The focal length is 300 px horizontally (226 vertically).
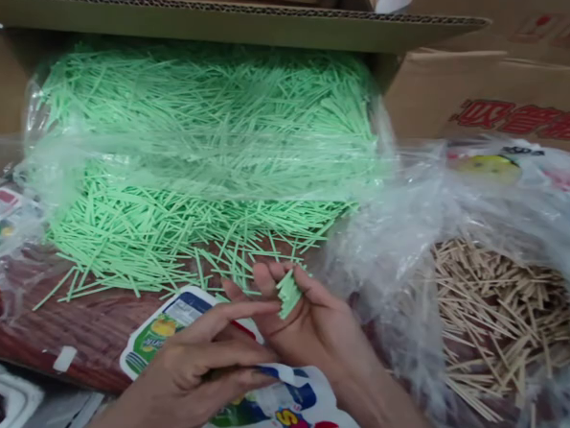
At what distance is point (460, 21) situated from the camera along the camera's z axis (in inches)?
9.04

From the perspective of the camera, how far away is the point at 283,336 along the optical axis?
0.917 feet

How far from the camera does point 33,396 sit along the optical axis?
392mm

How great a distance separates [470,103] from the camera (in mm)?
570

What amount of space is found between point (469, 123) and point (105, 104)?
652mm

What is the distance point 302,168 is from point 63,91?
0.38m

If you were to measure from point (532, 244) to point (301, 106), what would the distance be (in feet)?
1.38

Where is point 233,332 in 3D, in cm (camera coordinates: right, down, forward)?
(-4.6, 13.3, 27.0)

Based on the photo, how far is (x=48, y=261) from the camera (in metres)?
0.36

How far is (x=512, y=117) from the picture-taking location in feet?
1.93

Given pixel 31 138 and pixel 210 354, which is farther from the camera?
pixel 31 138

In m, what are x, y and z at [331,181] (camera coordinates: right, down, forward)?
(0.062, -0.062, 0.433)

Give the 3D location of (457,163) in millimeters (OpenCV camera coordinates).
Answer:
(305, -125, 591)

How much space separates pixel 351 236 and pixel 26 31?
556 millimetres

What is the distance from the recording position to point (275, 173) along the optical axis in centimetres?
40.8

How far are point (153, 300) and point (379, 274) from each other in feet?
0.96

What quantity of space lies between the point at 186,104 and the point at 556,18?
1.666 ft

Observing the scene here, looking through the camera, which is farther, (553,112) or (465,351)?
(553,112)

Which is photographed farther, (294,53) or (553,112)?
(553,112)

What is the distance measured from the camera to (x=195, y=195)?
0.40 meters

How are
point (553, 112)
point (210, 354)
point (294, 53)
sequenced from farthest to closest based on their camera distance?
1. point (553, 112)
2. point (294, 53)
3. point (210, 354)

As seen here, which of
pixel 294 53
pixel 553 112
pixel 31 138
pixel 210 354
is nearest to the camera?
pixel 210 354

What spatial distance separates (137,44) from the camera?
408mm
